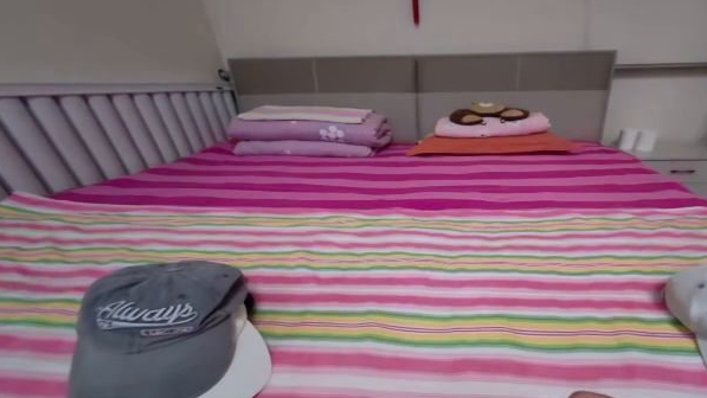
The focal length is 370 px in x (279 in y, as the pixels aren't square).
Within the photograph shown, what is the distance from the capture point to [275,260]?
2.544 ft

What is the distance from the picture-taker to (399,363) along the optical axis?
0.437 metres

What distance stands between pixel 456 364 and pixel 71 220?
3.744 ft

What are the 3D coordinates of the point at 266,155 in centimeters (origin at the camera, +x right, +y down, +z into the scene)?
(-39.0, -26.2, 198.4)

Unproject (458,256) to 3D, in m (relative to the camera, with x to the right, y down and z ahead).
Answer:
(0.207, 0.149, 0.695)

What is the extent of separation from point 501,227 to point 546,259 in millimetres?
190

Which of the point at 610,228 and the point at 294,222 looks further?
the point at 294,222

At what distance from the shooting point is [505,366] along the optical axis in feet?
1.316

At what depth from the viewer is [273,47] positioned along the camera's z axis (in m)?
2.256

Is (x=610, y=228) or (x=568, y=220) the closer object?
(x=610, y=228)

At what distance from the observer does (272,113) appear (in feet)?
6.060

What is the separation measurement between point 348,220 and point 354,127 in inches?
36.96

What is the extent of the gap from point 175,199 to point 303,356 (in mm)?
930

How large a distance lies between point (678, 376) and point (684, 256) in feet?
1.204

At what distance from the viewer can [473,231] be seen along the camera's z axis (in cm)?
81.2

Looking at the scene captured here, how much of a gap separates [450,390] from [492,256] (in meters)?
0.365

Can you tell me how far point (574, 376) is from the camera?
37.2cm

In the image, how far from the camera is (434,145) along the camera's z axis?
5.616 feet

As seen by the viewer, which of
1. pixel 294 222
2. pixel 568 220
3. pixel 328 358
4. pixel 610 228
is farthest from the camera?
pixel 294 222

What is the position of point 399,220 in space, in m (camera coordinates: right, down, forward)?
(0.118, 0.071, 0.929)

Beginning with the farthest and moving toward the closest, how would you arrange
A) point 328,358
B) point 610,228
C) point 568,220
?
point 568,220
point 610,228
point 328,358

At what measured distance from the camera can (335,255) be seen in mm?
767
